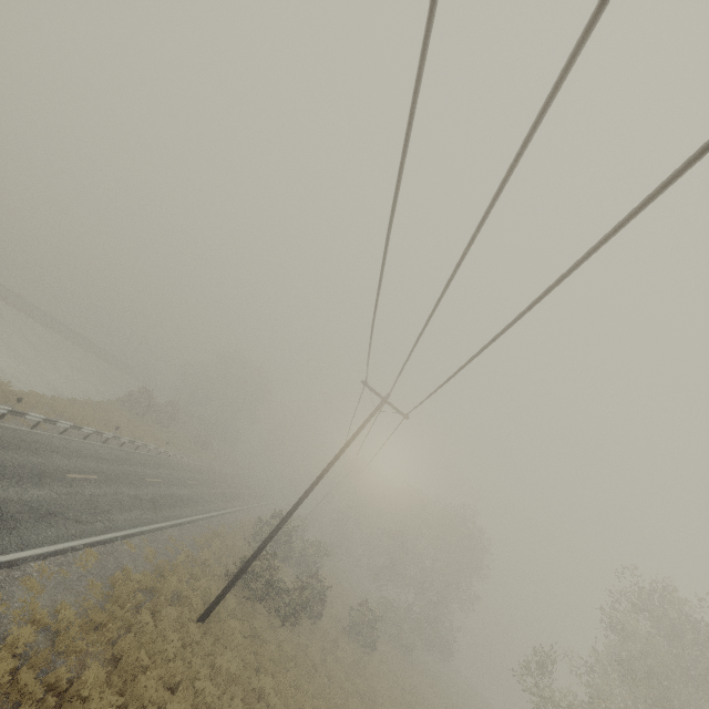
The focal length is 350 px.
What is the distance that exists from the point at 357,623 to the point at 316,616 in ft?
18.1

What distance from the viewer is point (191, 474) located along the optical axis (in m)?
32.3

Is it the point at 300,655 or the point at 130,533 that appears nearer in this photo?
the point at 130,533

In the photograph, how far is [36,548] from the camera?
10.9 meters

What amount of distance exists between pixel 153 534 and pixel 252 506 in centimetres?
2500

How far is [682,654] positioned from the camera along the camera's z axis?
547 inches

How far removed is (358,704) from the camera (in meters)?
17.7

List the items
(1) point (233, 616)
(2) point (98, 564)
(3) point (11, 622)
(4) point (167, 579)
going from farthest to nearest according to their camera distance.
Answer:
(1) point (233, 616) > (4) point (167, 579) > (2) point (98, 564) > (3) point (11, 622)

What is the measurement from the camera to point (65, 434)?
800 inches

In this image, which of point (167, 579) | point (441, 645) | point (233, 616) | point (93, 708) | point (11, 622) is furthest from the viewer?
point (441, 645)

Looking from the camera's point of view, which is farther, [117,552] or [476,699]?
[476,699]

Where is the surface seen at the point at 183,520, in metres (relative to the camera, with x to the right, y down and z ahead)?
(-10.51, 10.17, 21.77)

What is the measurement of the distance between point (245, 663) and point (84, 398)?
26.8 meters

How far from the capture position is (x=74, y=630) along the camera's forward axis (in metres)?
8.92

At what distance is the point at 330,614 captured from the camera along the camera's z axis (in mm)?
26578

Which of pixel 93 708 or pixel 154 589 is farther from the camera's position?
pixel 154 589

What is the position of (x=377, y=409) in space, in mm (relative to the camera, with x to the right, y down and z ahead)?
(1112, 2685, 17359)

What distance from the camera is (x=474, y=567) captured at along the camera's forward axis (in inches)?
1366

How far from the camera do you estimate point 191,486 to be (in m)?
28.8

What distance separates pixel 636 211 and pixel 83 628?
14909 mm
